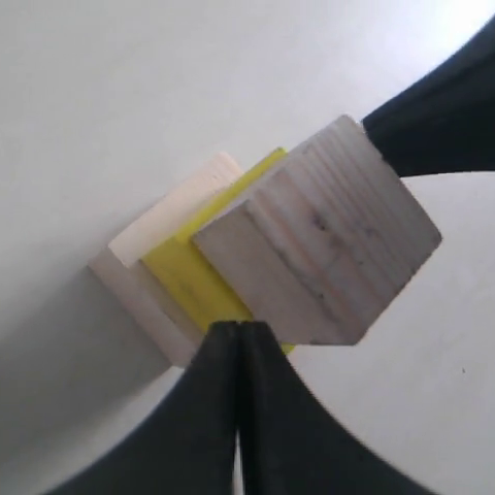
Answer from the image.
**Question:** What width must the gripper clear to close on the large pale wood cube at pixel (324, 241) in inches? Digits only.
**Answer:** 2.6

